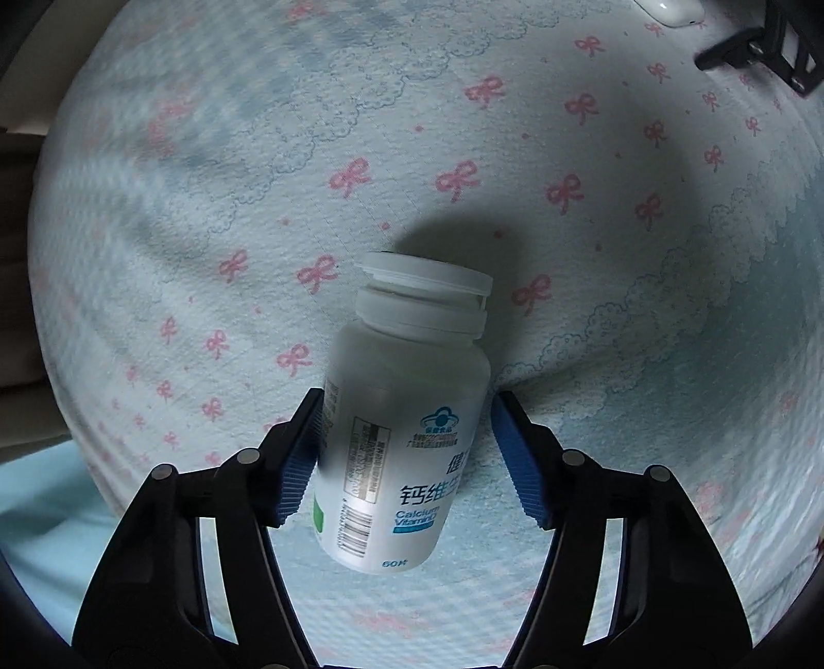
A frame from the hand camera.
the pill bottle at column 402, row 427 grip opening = 45 mm
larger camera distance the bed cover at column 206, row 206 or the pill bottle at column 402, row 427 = the bed cover
